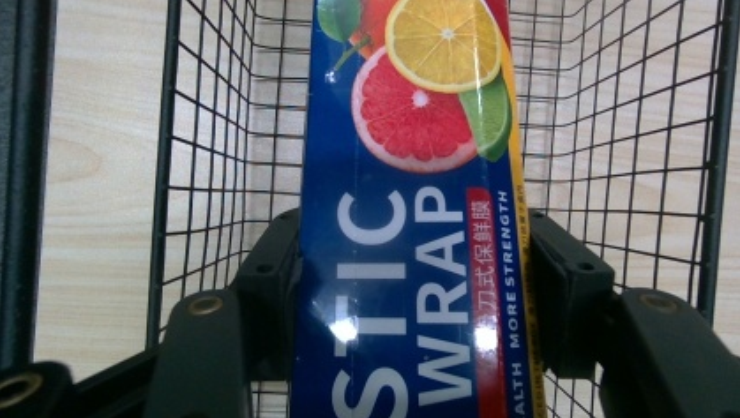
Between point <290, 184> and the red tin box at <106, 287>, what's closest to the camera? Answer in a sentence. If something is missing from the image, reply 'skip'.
skip
Find the blue plastic-wrap box and give the pixel. If something is missing from the image, reply 'skip'.
<412, 217>
